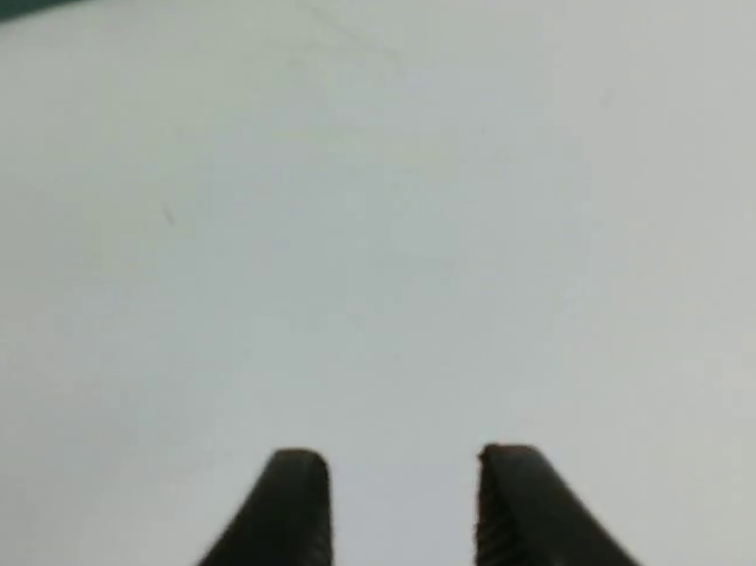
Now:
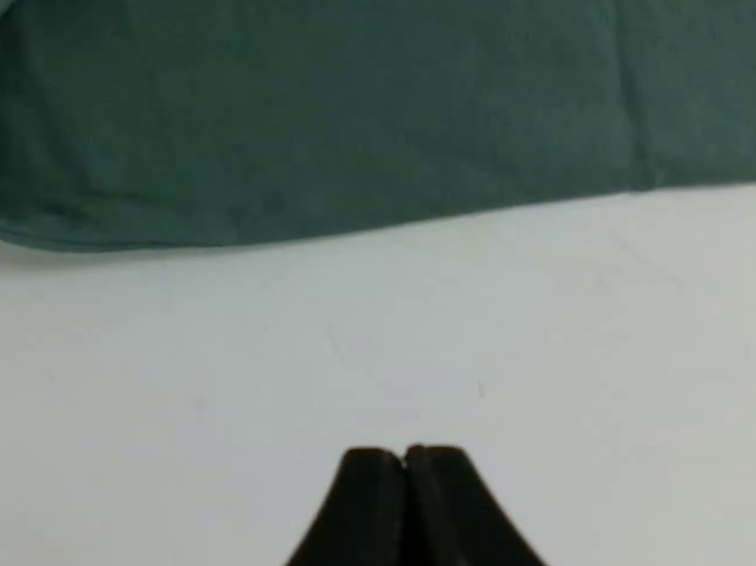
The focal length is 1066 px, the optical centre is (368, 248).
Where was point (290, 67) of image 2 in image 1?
out of view
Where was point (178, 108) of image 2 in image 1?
out of view
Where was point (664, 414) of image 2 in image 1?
[385, 227]
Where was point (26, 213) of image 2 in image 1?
out of view
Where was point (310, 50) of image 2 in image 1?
out of view
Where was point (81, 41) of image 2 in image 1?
out of view
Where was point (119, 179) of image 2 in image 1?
out of view
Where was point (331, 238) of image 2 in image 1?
out of view
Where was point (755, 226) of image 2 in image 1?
out of view
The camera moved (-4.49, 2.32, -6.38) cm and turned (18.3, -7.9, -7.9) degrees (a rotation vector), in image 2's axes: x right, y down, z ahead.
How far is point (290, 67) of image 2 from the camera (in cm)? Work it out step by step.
Match in image 1: out of view, so can't triangulate
Depth ≈ 27.9 cm
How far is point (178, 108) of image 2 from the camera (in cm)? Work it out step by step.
Match in image 1: out of view, so can't triangulate
Depth ≈ 28.4 cm
